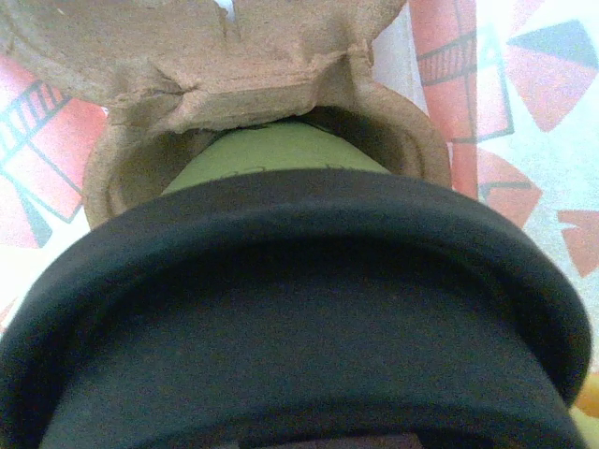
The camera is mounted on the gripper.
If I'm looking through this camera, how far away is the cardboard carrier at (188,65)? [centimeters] approx. 11.5 centimeters
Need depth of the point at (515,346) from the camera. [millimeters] approx. 60 millimeters
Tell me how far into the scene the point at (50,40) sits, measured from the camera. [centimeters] approx. 11.6 centimeters
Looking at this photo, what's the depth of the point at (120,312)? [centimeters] approx. 6.3 centimeters
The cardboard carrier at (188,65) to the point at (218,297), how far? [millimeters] approx. 89 millimeters
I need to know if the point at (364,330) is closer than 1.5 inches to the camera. no
